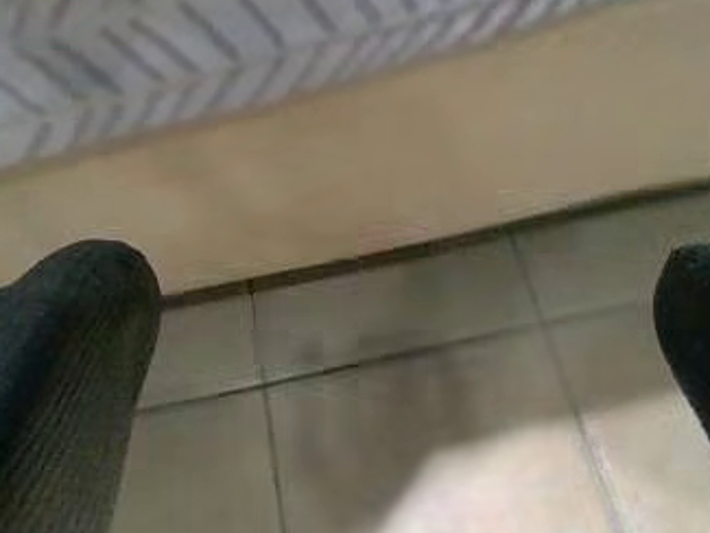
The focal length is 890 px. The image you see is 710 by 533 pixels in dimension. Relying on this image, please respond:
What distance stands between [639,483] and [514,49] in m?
0.342

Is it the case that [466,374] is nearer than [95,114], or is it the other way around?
[95,114]

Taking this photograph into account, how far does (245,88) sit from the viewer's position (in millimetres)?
298

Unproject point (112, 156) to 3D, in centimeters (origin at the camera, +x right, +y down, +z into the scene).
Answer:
(-8.8, -4.0, 31.7)

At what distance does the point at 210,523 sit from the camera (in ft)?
1.847

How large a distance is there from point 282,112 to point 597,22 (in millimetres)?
111

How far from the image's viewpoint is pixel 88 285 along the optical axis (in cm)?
8.4

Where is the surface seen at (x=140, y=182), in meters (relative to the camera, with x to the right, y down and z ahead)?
(-0.081, -0.032, 0.329)

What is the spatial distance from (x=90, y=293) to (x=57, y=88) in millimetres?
231

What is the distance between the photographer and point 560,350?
0.599 m

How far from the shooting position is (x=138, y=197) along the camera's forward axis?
1.101 ft

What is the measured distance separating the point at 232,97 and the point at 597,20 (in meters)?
0.125

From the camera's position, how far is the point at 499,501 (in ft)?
1.794

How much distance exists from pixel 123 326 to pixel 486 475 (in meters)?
0.495

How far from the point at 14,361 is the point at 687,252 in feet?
0.239

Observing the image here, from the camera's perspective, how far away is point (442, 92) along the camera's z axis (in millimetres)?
306

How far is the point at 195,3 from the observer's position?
0.891 feet

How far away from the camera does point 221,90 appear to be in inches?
11.72

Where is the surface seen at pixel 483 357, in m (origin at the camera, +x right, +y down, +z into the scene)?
(0.087, 0.061, 0.603)
